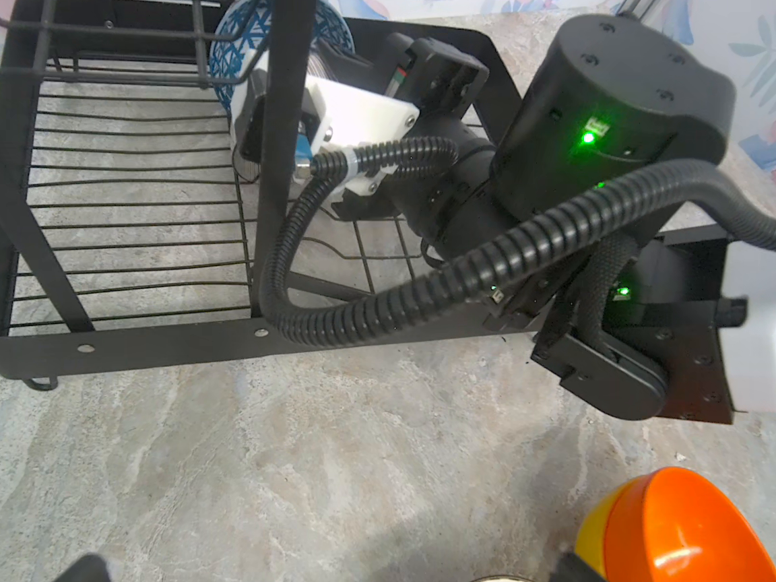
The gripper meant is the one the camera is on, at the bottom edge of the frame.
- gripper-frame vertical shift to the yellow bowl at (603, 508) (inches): down 5
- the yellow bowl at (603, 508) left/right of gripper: right
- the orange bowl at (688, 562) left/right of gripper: right
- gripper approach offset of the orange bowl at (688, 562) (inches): 5
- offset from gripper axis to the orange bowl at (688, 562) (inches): right 9, down 6
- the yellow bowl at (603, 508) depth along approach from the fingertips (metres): 0.13
